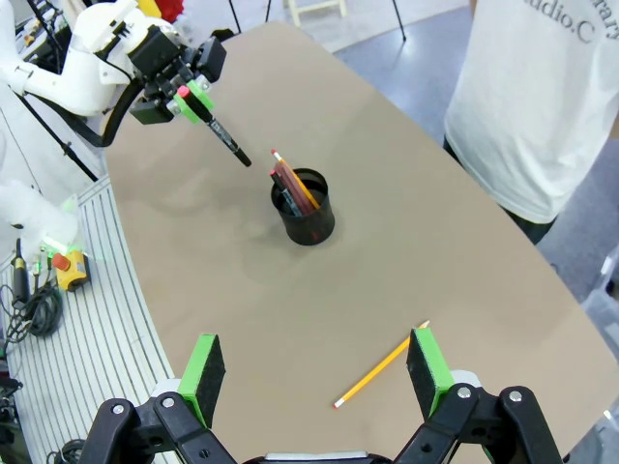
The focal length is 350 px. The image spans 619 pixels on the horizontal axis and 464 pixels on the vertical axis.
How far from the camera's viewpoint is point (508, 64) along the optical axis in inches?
18.63

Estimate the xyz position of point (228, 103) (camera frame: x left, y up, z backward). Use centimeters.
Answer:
(18.6, 31.2, -74.8)

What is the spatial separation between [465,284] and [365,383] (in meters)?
0.21

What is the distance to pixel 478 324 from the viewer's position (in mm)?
466

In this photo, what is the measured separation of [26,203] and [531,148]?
1.11 m

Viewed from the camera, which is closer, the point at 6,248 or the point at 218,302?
the point at 218,302

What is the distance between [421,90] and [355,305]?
1.88 m

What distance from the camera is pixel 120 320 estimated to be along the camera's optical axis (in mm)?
709

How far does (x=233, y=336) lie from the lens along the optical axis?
1.700 feet

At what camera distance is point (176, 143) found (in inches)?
28.30

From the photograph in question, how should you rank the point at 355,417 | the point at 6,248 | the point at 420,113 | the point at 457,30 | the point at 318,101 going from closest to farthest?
the point at 355,417
the point at 318,101
the point at 6,248
the point at 420,113
the point at 457,30

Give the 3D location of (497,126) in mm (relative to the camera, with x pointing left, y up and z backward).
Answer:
(-348, 212, -564)

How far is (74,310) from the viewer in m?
0.74

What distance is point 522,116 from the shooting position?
0.51 m

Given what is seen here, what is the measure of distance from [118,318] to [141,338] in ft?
0.29

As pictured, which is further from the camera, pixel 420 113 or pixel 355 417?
pixel 420 113

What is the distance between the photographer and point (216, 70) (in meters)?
0.35

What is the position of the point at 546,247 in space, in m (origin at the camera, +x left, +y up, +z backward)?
(-1.129, -0.036, -1.410)

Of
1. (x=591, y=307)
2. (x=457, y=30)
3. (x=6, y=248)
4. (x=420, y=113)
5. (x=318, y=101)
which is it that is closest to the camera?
(x=318, y=101)

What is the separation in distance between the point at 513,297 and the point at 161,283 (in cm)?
58.3

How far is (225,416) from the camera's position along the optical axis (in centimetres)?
46.7

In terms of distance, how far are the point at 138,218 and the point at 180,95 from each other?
410 mm

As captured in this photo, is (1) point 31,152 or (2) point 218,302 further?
(1) point 31,152
